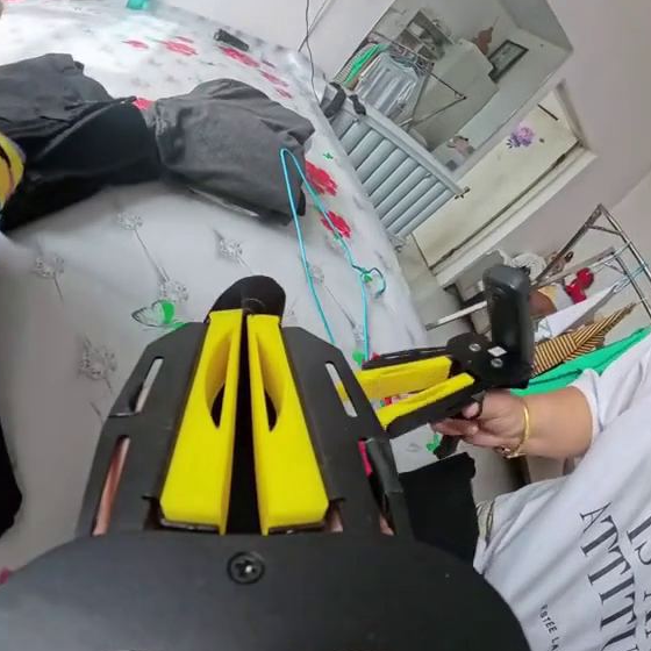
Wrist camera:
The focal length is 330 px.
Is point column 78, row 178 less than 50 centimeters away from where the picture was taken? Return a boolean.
True
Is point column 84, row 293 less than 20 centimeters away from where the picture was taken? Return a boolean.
False
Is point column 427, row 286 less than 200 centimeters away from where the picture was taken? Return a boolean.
False
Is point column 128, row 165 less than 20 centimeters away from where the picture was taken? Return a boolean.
False
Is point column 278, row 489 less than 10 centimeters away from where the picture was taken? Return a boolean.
True
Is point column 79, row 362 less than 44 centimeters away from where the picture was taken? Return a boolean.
True
